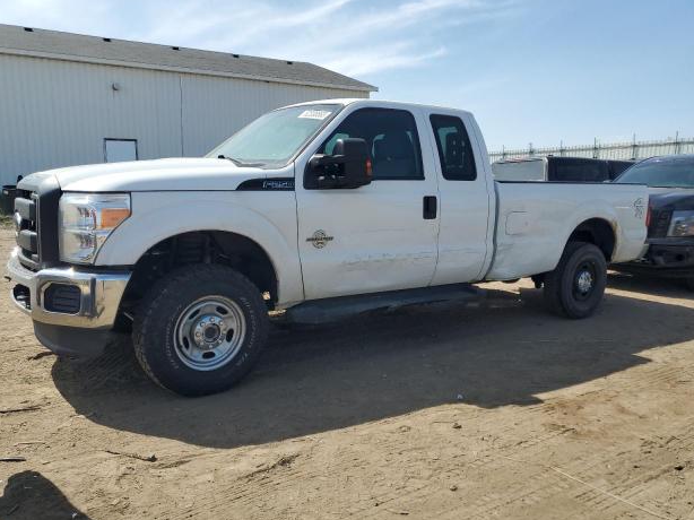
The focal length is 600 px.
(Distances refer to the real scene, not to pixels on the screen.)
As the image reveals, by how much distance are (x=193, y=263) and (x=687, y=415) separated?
3513mm

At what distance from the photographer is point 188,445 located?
135 inches

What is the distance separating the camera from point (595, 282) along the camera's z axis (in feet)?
21.9

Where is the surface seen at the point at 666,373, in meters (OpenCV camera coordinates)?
(2.55, 0.91, 4.81)

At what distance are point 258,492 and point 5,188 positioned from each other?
10.9 feet

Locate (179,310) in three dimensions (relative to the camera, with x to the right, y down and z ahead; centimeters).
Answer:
(-111, 33, 394)

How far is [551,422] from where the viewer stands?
3.81m

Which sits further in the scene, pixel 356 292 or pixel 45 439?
pixel 356 292

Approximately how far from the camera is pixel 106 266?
3746 mm

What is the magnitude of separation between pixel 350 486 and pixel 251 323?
5.22 feet

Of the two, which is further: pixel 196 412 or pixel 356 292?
pixel 356 292

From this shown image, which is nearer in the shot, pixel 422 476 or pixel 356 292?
pixel 422 476

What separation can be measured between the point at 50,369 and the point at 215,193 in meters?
2.00

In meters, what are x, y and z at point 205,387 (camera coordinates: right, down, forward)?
(-0.97, 0.87, 4.09)

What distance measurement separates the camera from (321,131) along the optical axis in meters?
4.71

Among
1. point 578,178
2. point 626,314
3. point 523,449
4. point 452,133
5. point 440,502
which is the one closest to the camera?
point 440,502

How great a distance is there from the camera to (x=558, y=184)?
6203 millimetres

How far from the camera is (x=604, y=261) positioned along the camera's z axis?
6676 millimetres

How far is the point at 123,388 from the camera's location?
4.29 m

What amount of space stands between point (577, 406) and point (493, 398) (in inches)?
21.7

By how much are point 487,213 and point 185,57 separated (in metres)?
19.6

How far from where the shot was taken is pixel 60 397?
411 cm

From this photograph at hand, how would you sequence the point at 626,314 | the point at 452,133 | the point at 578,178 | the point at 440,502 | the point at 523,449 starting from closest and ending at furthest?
the point at 440,502 → the point at 523,449 → the point at 452,133 → the point at 626,314 → the point at 578,178
